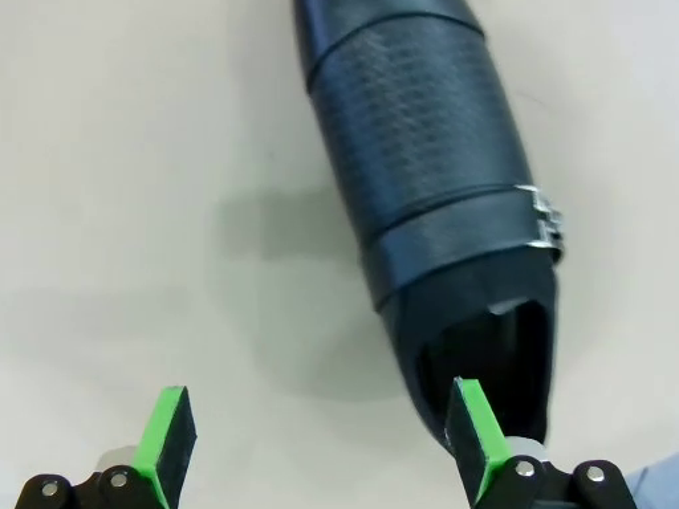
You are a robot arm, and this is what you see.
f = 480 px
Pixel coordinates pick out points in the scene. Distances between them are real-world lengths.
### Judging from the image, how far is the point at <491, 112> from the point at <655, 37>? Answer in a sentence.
In the real scene, the point at <491, 112> and the point at <655, 37> are separated by 144mm, point to point.

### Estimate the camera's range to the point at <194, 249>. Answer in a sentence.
The camera sees the point at <194, 249> at a depth of 250mm.

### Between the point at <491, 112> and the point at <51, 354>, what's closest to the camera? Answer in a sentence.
Looking at the point at <491, 112> and the point at <51, 354>, the camera sits closer to the point at <491, 112>.

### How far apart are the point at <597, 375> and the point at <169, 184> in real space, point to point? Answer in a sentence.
The straight-line distance between the point at <597, 375> and the point at <169, 184> is 303mm.

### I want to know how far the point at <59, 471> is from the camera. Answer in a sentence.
The point at <59, 471> has a depth from the camera of 319mm.

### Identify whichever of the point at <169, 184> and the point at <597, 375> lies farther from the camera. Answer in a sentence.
Comparing how far the point at <169, 184> and the point at <597, 375> are from the camera, the farther is the point at <597, 375>.

